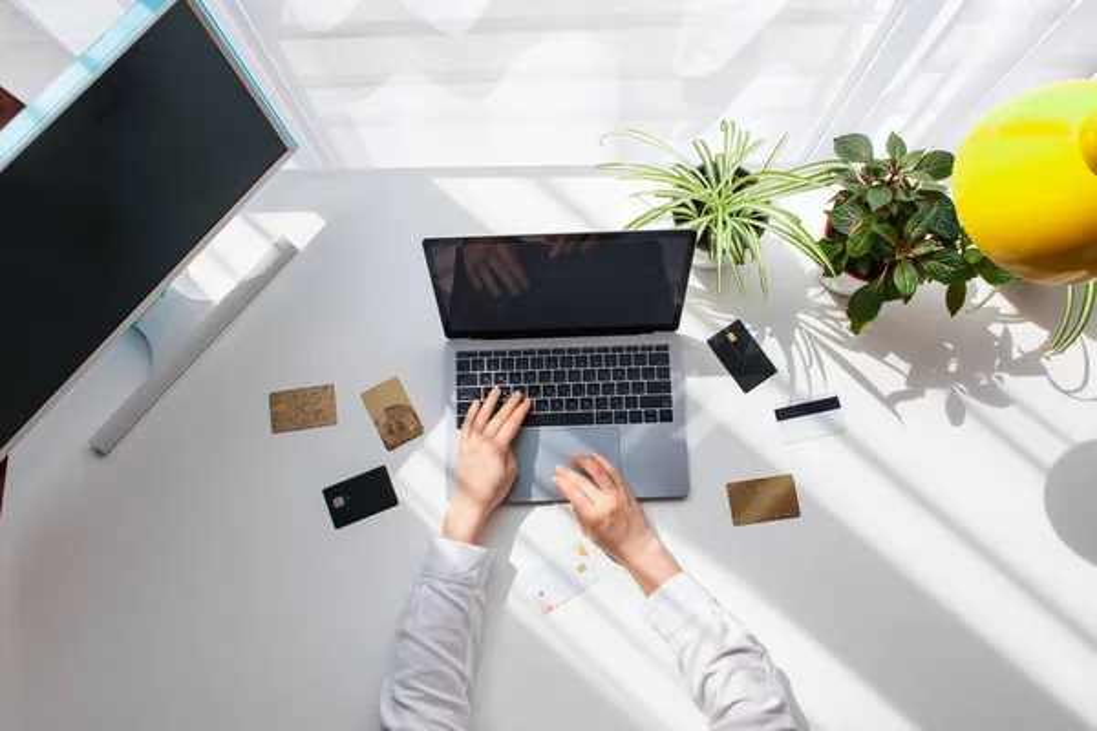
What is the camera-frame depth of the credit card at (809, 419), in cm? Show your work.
Edges: (778, 425), (842, 412)
Actual size across the line of sight ≈ 9.9 cm
Size in pixels = √((842 − 778)² + (425 − 412)²) = 65 px
Focal length ≈ 710 px
Distance = focal length × actual size / size in pixels = 710 × 9.9 / 65 = 108.1 cm
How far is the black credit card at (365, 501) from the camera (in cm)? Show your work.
Edges: (327, 510), (392, 484)
Actual size across the line of sight ≈ 10.3 cm
Size in pixels = √((392 − 327)² + (510 − 484)²) = 70 px
Distance = focal length × actual size / size in pixels = 710 × 10.3 / 70 = 104.5 cm
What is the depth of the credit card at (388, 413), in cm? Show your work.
Edges: (377, 383), (407, 443)
Actual size across the line of sight ≈ 10.3 cm
Size in pixels = √((407 − 377)² + (443 − 383)²) = 67 px
Distance = focal length × actual size / size in pixels = 710 × 10.3 / 67 = 109.1 cm
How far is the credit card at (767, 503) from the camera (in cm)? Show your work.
Edges: (728, 505), (797, 495)
Actual size across the line of sight ≈ 10.1 cm
Size in pixels = √((797 − 728)² + (505 − 495)²) = 70 px
Distance = focal length × actual size / size in pixels = 710 × 10.1 / 70 = 102.4 cm
